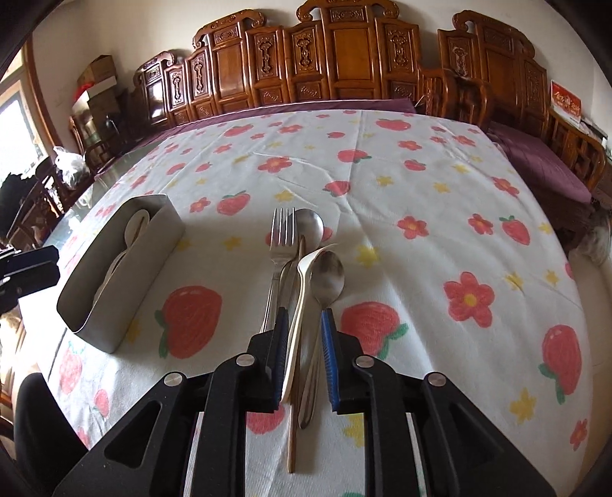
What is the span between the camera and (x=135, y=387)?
6.17 inches

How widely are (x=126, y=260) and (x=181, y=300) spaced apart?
77 mm

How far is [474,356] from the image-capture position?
139 mm

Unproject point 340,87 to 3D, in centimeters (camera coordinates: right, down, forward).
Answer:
(17.9, -86.2, 95.5)

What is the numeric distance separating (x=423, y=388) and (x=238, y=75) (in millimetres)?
1519

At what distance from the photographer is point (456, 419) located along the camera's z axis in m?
0.049

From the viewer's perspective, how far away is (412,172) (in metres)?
0.299

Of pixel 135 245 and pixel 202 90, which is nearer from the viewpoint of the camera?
pixel 135 245

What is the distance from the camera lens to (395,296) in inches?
7.36

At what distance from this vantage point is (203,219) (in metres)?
0.297

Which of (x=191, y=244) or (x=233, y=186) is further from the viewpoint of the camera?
(x=233, y=186)

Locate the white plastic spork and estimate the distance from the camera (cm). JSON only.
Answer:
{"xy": [301, 301], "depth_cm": 18.2}

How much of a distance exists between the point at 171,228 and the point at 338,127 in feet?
1.236

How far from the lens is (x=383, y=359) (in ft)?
0.509

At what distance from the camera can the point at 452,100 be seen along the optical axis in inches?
17.78

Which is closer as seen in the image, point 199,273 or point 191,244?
point 199,273

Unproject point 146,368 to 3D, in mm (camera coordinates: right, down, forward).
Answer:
(-152, 106, 170)

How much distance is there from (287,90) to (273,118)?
712 millimetres
